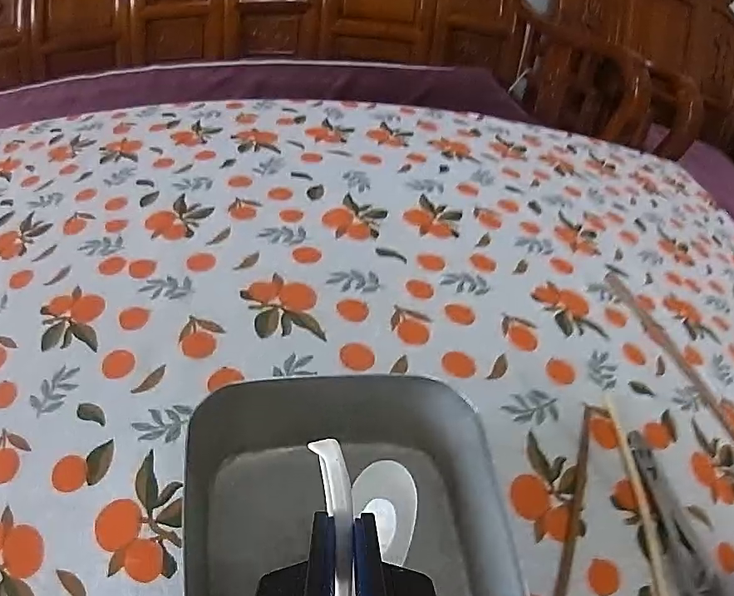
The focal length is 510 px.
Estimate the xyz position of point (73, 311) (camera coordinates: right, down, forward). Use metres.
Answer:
(-0.192, 0.001, 0.299)

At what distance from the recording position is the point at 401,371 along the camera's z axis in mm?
297

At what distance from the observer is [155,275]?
13.08 inches

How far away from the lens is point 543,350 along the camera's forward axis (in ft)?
1.077

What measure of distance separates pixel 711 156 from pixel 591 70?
646 millimetres

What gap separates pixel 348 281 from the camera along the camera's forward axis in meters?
0.350

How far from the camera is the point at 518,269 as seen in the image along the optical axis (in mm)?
390

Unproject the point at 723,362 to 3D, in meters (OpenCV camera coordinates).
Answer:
(0.306, 0.038, 0.360)

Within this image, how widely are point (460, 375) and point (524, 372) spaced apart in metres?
0.045

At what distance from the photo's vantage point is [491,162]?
0.536 metres

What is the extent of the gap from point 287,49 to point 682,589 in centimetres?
123.3

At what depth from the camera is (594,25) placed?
116.4cm

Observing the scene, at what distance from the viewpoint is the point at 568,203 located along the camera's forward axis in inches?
19.59

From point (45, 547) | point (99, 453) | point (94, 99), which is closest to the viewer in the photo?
point (45, 547)

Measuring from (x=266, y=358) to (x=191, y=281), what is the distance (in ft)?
0.285

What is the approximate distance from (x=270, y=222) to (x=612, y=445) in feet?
0.952

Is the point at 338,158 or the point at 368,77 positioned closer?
the point at 338,158

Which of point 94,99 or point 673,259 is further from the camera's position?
point 94,99

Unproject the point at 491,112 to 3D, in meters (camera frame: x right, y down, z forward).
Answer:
(0.255, -0.391, 0.992)

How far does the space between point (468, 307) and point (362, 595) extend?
27.8cm

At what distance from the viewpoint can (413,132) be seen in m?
0.564

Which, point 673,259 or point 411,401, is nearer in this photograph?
point 411,401

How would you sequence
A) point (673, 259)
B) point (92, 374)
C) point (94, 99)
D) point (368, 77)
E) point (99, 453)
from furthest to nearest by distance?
point (368, 77)
point (94, 99)
point (673, 259)
point (92, 374)
point (99, 453)
